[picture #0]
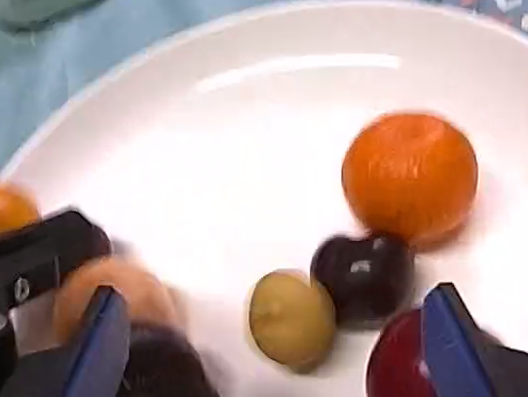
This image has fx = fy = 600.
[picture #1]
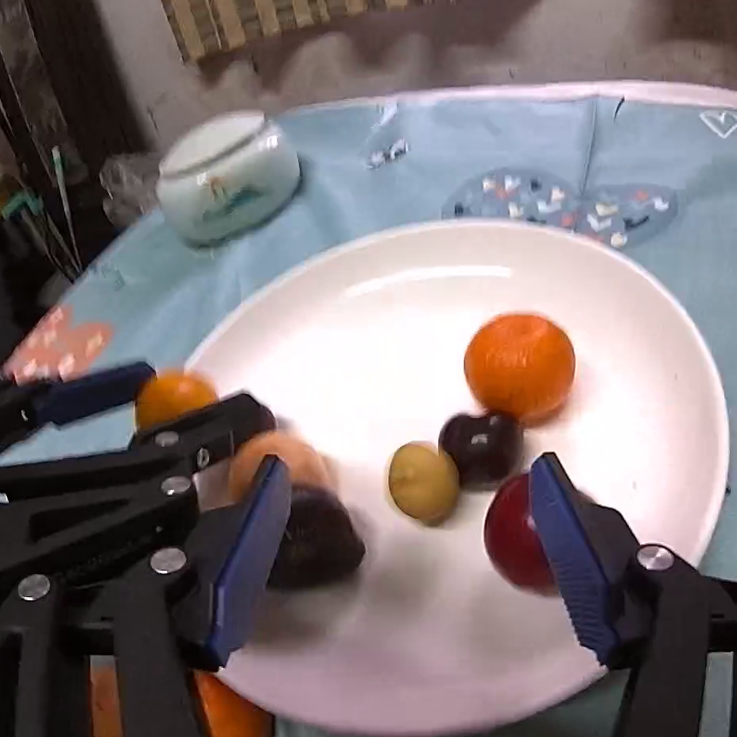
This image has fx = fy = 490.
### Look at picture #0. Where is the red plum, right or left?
right

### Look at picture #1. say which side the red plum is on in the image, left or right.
right

